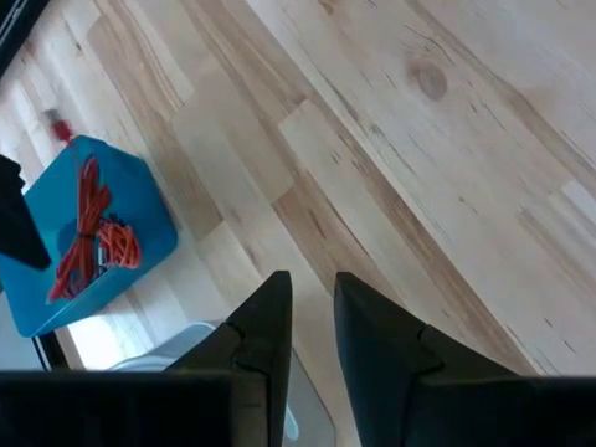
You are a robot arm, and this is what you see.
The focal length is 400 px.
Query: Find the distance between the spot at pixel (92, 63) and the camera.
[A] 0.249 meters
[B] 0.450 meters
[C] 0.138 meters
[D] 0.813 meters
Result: B
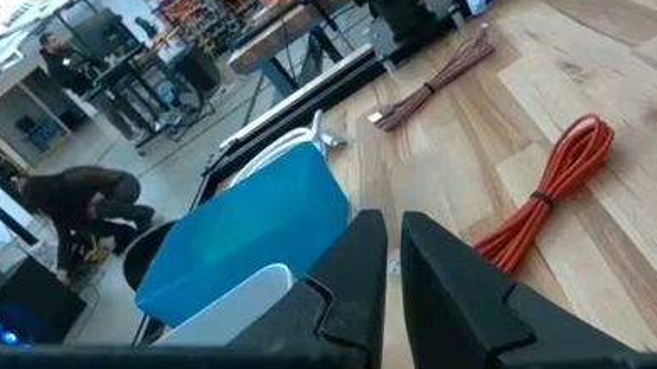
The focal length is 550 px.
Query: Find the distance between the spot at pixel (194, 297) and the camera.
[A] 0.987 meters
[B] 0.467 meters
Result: B
